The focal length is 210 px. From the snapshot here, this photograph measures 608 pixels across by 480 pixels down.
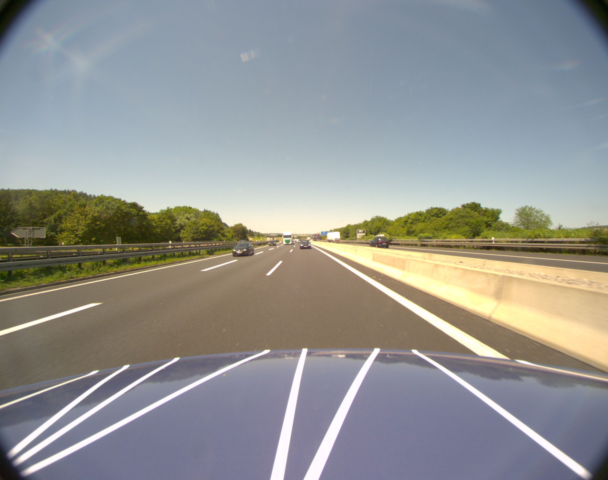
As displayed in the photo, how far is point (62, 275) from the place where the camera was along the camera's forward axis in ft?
31.7

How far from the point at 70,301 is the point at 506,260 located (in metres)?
21.2

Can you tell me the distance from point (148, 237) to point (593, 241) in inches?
2354

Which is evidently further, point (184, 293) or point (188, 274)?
point (188, 274)

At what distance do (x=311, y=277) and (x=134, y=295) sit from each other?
20.6 feet

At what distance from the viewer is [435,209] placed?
75932mm

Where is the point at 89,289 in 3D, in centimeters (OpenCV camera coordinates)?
(-847, 184, 837)

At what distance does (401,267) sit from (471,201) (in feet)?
257

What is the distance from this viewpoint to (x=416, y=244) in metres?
36.5

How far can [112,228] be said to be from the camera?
3853cm

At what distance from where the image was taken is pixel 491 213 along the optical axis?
61.1m

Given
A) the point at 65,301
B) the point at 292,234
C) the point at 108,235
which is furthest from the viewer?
the point at 292,234

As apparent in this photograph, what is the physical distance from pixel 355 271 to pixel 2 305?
12269 millimetres

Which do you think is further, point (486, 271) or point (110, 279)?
point (110, 279)

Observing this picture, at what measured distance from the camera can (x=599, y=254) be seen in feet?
50.2

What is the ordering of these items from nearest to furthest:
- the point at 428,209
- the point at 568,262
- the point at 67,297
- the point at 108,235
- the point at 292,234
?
the point at 67,297 → the point at 568,262 → the point at 108,235 → the point at 292,234 → the point at 428,209

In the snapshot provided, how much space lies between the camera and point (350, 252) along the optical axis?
15.6 metres

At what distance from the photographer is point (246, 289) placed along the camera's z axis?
7403 mm

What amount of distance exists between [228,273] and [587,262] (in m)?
19.5

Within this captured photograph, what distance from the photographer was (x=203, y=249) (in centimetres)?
2367

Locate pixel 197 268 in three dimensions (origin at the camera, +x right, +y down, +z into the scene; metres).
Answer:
(-6.89, 1.70, 13.65)

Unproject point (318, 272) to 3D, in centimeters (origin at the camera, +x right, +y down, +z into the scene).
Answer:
(66, 148, 1038)

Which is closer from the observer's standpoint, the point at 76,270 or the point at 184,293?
the point at 184,293
